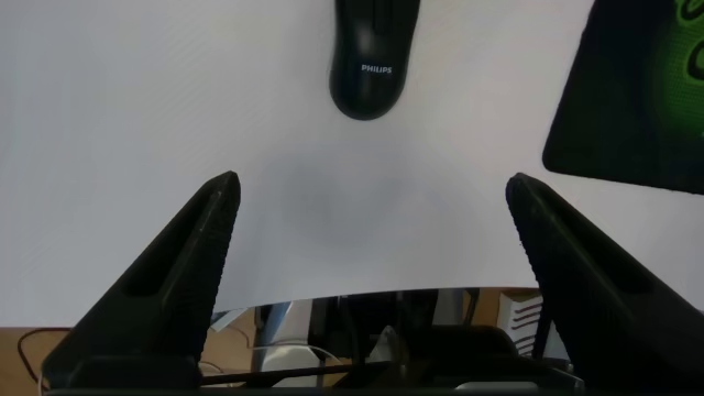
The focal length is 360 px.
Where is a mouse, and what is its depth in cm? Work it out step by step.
Position in the image: (375, 22)
Opposite edges: (334, 55), (408, 61)
Size in the image = sqrt((408 - 334)^2 + (61 - 55)^2) = 74 px
Real size: about 5.1 cm
Depth = focal length * real size / size in the image = 360 * 5.1 / 74 = 24.8 cm
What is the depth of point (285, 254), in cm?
30.3
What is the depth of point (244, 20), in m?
0.244
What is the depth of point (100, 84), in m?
0.243
